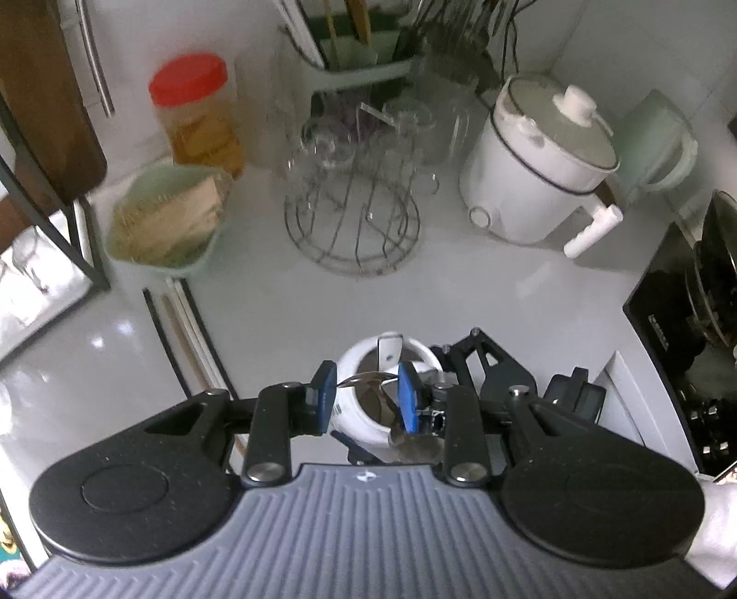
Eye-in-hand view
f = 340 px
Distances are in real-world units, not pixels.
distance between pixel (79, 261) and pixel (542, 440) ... 404mm
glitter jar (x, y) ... not found
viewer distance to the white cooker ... 336mm
